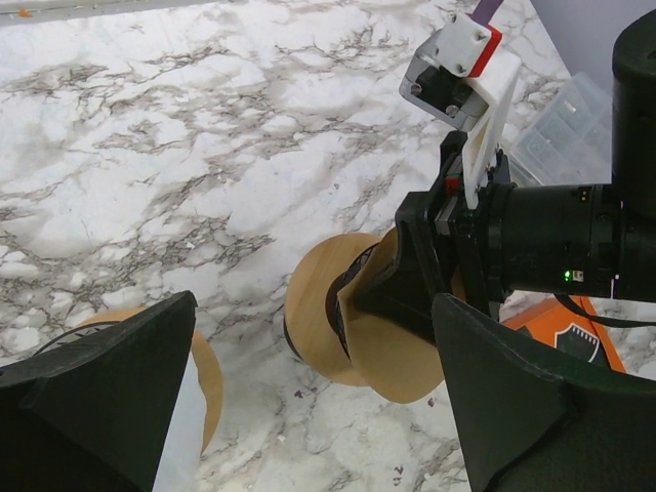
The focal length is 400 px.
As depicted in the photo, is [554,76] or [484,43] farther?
[554,76]

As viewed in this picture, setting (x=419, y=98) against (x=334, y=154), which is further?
(x=334, y=154)

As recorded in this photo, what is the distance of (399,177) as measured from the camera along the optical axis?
0.52 metres

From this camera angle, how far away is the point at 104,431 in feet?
0.29

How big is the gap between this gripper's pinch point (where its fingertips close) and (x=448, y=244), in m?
0.09

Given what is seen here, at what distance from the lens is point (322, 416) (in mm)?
425

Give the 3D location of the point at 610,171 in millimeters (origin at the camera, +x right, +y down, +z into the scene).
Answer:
(396, -112, 563)

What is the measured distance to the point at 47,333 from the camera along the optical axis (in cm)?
38.1

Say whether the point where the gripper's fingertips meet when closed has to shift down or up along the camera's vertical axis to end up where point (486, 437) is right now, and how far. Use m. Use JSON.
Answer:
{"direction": "down", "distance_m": 0.027}

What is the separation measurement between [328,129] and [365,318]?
0.32 m

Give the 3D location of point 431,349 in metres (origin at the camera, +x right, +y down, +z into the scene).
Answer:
(0.067, 0.066, 0.270)

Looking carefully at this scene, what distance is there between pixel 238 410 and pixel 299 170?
278 millimetres

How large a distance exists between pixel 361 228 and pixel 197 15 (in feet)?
1.13

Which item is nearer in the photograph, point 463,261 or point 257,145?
point 463,261

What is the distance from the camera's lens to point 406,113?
550 millimetres

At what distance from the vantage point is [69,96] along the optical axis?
1.452ft

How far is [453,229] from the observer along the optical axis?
188mm

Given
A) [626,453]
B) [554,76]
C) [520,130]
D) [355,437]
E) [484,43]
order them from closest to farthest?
[626,453]
[484,43]
[355,437]
[520,130]
[554,76]

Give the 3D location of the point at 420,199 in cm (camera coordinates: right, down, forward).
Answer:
(4.4, -2.5, 19.7)

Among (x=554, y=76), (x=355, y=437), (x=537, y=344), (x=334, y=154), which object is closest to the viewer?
(x=537, y=344)

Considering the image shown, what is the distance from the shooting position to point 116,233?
419 millimetres

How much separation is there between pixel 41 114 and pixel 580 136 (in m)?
0.68

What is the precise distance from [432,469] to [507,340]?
413 millimetres

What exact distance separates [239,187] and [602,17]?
61.5cm

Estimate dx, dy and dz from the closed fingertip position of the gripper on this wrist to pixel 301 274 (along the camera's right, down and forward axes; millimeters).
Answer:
(-16, -1, 161)

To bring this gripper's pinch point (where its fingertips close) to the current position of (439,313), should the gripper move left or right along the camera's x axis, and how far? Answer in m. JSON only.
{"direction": "right", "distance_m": 0.044}

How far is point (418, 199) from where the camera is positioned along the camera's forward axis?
0.649 ft
